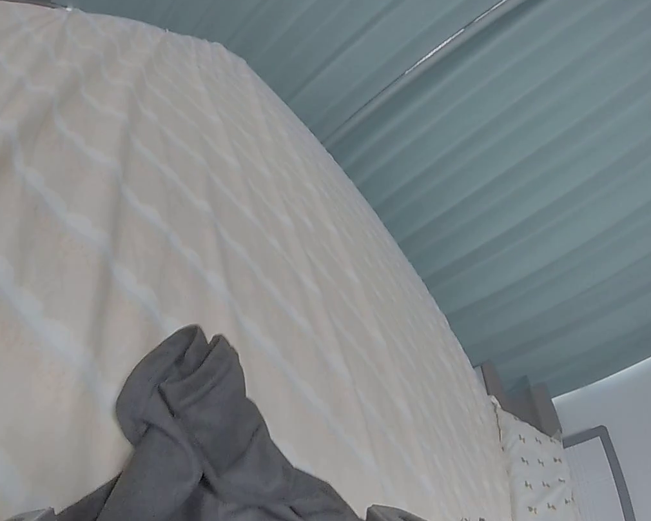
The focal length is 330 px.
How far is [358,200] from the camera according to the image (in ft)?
3.425

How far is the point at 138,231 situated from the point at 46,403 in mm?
164

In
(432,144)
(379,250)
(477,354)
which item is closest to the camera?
(379,250)

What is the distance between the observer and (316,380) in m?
0.341

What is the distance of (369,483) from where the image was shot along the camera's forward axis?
32.3 cm

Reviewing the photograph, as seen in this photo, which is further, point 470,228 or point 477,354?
point 477,354

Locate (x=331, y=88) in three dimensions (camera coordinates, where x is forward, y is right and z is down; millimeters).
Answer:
(1339, 55, -676)

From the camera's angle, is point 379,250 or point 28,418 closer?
point 28,418

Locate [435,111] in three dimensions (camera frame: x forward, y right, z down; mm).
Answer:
(1321, 438, -573)

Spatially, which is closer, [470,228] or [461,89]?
[461,89]

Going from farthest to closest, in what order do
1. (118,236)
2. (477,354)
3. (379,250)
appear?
(477,354) > (379,250) > (118,236)

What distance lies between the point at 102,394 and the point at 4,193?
0.522ft

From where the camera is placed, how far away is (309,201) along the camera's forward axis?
649 mm

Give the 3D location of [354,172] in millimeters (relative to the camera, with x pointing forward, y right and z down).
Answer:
(1452, 128, -361)

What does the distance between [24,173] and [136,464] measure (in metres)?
0.225

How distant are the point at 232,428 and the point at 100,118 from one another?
0.332 meters

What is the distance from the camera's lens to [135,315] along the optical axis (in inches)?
7.83

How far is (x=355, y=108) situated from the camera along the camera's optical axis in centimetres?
134.7

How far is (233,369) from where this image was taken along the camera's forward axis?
0.580ft

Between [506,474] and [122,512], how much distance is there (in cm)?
131.3

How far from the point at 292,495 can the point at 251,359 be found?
11.8 centimetres

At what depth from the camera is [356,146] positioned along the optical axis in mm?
1411

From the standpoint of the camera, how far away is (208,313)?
26.2 cm
